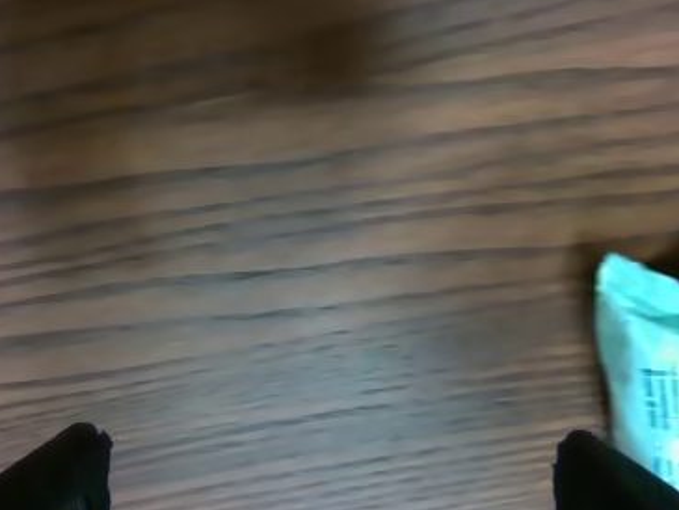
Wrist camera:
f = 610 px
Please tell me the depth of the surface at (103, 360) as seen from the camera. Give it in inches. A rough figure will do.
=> 5 inches
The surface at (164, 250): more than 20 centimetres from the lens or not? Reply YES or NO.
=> NO
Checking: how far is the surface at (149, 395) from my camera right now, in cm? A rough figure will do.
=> 13 centimetres
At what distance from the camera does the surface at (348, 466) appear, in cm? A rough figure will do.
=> 15 centimetres
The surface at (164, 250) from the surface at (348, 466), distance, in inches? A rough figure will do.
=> 3 inches
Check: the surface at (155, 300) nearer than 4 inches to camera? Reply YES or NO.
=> NO
